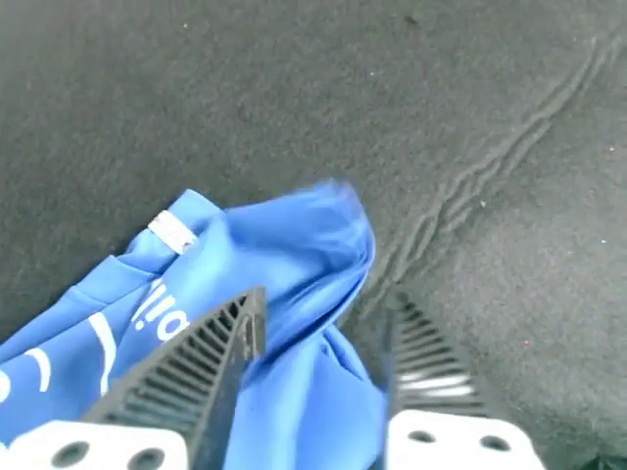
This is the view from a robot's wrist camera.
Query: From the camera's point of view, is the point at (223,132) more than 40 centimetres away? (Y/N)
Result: N
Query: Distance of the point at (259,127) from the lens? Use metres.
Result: ~0.244 metres
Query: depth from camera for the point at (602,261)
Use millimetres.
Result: ~188 millimetres
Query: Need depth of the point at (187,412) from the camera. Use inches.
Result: ~3.3 inches
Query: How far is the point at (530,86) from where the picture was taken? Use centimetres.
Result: ~22.1 centimetres
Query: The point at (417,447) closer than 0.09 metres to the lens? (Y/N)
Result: Y
